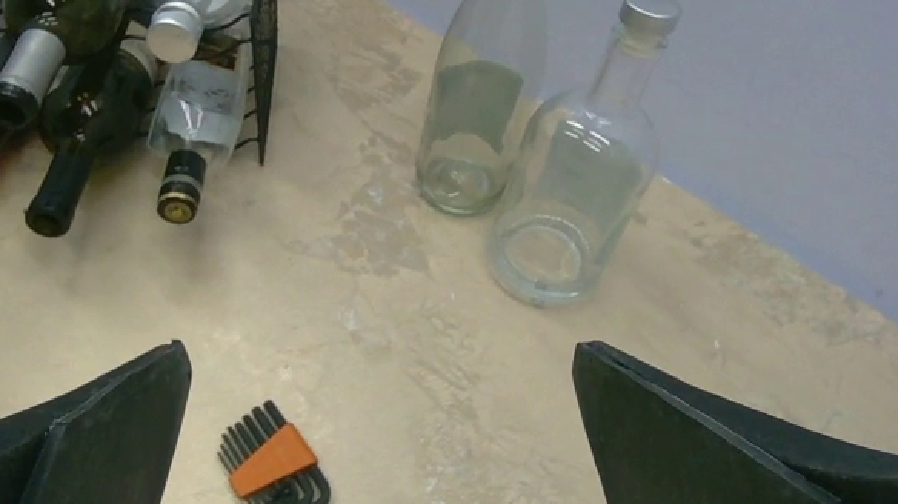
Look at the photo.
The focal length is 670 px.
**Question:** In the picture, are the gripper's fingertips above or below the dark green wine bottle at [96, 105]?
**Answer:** In the picture, the gripper's fingertips are below the dark green wine bottle at [96, 105].

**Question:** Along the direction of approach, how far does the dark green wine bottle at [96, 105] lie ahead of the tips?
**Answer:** 34.7 centimetres or so.

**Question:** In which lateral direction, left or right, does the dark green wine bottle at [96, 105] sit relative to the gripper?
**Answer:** Pretty sure it's left.

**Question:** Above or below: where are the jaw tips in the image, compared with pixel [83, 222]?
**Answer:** The jaw tips appear below pixel [83, 222] in the image.

